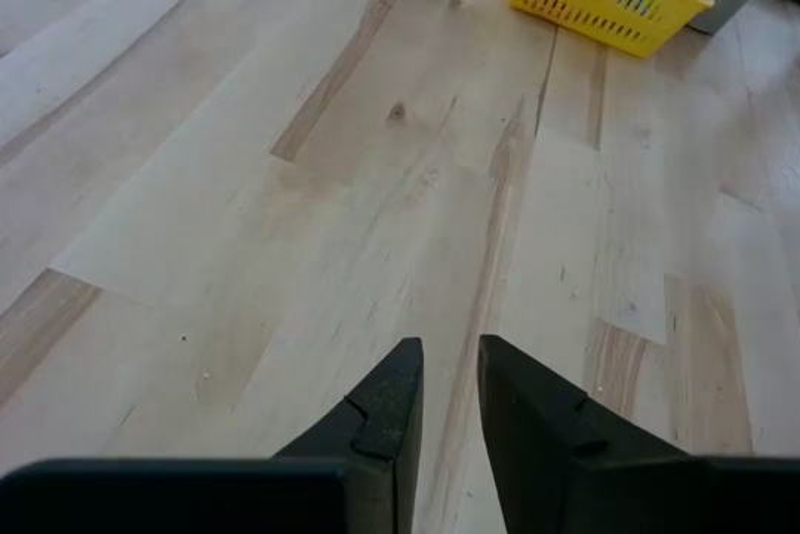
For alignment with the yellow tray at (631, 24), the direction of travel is right.
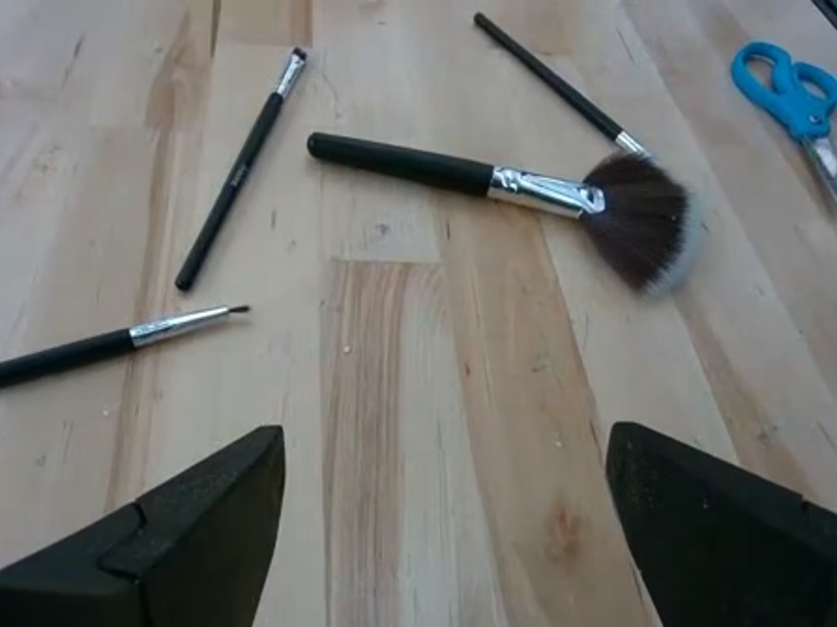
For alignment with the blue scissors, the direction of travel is right.
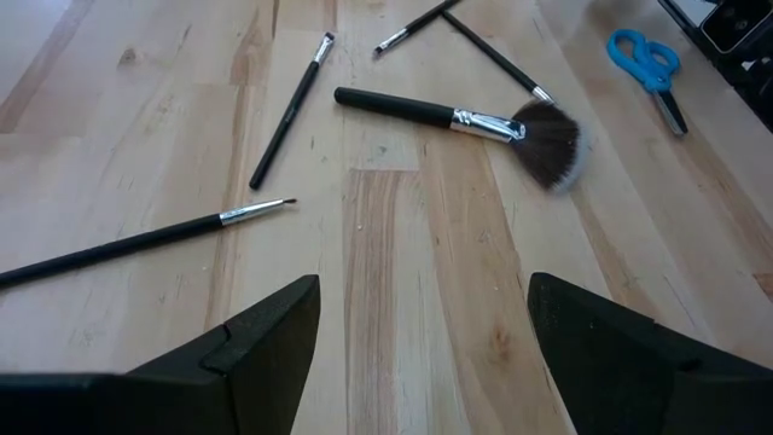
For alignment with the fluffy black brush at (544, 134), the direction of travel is right.
